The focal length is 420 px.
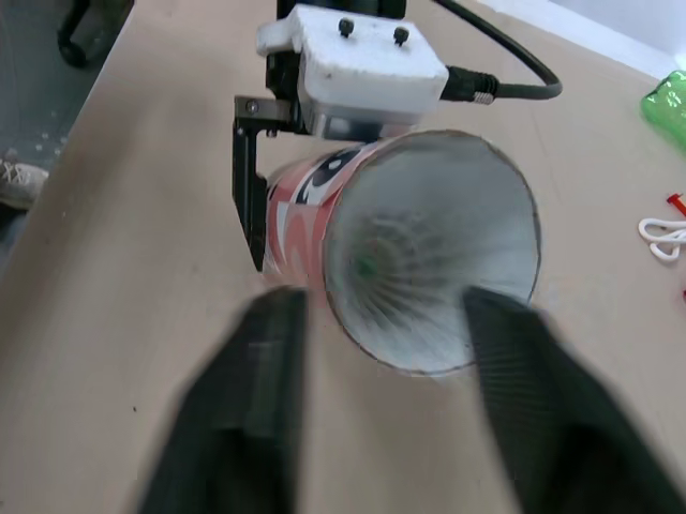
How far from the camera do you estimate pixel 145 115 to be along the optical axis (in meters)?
0.27

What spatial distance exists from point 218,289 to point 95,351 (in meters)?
0.06

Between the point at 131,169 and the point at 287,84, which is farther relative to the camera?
the point at 131,169

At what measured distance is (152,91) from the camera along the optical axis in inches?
11.15

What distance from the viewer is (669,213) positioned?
0.43 meters

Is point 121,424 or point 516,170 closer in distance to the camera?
point 516,170

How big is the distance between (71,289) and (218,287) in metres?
0.07

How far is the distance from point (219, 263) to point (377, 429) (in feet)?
0.39

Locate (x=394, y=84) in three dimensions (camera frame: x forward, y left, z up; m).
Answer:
(0.128, -0.015, 0.053)

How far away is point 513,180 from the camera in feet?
0.36

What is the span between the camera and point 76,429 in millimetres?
168

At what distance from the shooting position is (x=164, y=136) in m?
0.26

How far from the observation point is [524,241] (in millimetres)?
116

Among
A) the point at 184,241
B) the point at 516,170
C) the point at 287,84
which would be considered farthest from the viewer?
the point at 184,241

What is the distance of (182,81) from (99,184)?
111mm

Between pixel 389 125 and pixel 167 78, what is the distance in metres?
0.23

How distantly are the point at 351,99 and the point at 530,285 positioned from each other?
3.01 inches

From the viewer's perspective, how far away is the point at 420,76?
0.419 feet

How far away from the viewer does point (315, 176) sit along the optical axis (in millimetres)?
133

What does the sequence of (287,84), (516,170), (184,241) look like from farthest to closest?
(184,241), (287,84), (516,170)

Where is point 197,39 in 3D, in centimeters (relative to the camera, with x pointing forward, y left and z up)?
(32.9, 11.8, 17.4)

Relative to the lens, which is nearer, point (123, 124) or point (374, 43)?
point (374, 43)

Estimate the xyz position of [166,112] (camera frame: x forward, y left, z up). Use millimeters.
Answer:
(276, 119, 97)
